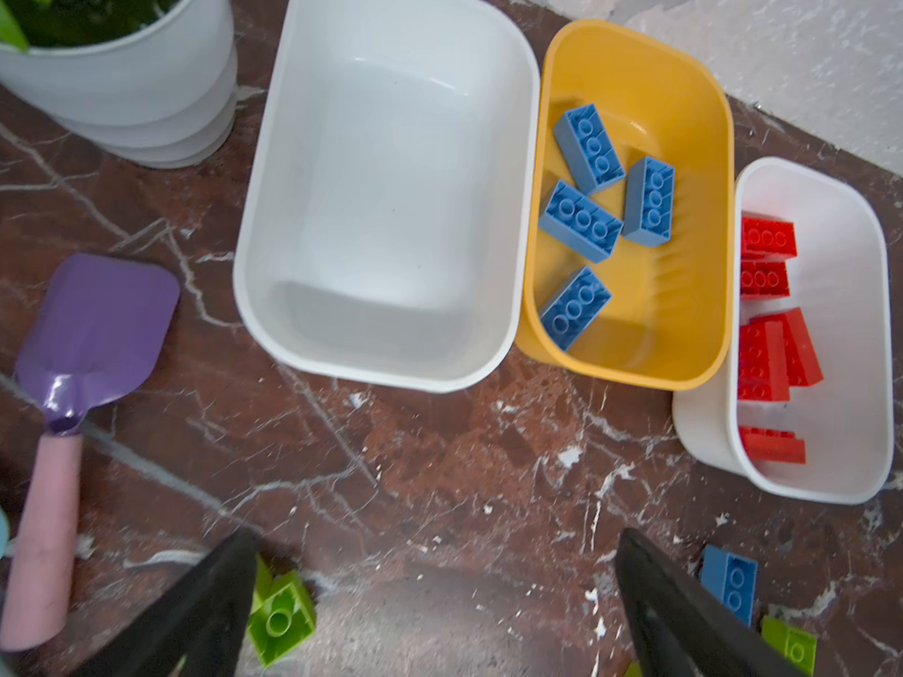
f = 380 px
If y grows downward from the top of the photo, does the small green lego seen at (284, 614) have a smaller y than the purple toy shovel? -> No.
If this photo were flipped horizontally, would the purple toy shovel appear on the right or left side of the gripper? -> Right.
Which direction should the purple toy shovel be nudged, right or left, to bring it sideways toward the small green lego seen at (284, 614) in the picture? -> Right.
If the photo were flipped horizontally, which side would the yellow tub seen at (657, 342) be on, right or left? -> Left.
